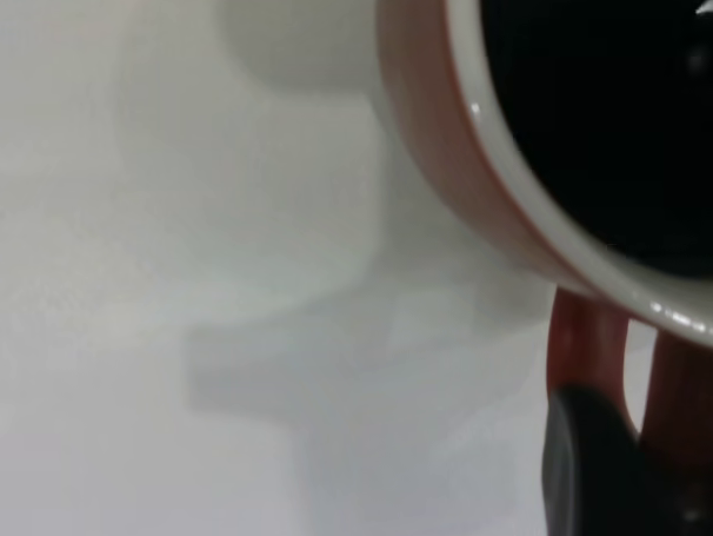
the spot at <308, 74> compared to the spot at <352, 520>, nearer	spot at <308, 74>
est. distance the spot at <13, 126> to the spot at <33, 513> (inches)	4.0
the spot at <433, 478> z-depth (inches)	7.5
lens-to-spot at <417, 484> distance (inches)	7.6
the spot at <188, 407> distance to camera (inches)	7.4
